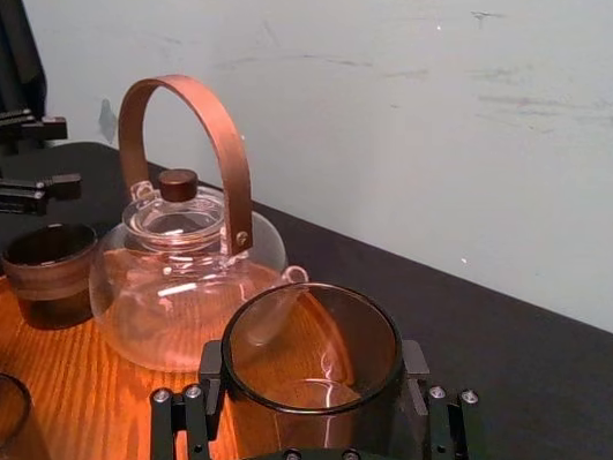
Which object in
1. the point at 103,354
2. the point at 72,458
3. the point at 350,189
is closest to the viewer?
the point at 72,458

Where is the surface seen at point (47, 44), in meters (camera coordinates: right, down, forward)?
(-0.478, -0.344, 0.814)

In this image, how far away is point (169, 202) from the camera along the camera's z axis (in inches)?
11.82

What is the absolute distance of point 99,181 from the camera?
0.635m

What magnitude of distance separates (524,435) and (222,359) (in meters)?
0.197

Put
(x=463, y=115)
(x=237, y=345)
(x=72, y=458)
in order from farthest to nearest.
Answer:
(x=463, y=115), (x=72, y=458), (x=237, y=345)

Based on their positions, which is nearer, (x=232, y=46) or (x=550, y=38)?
(x=550, y=38)

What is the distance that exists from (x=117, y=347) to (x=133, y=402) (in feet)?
0.127

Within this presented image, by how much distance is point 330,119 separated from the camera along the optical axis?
459 mm

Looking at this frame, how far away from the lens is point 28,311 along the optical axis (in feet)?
1.102

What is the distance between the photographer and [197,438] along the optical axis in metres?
0.144

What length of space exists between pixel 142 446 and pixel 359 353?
145 millimetres

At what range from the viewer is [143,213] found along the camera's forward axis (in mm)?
302

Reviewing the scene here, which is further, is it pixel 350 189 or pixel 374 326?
pixel 350 189

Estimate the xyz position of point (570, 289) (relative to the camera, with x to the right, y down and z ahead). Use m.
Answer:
(0.209, 0.047, 0.362)

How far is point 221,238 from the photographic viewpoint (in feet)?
0.928

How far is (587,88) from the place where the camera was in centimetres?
31.2

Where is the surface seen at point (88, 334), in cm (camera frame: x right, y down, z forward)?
(-16.3, 7.8, 33.5)

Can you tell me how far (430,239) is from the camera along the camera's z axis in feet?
1.410

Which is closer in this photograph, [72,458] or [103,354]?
[72,458]

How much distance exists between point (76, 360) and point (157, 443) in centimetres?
20.6

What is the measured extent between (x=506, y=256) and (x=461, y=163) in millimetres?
88

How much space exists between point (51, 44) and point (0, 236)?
0.496m
